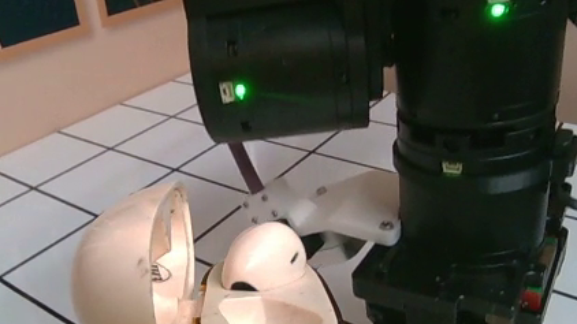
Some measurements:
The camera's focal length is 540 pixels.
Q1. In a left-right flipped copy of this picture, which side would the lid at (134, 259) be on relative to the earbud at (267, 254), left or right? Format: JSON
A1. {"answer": "right"}

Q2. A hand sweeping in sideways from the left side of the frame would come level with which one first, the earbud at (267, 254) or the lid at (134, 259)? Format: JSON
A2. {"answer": "the lid"}

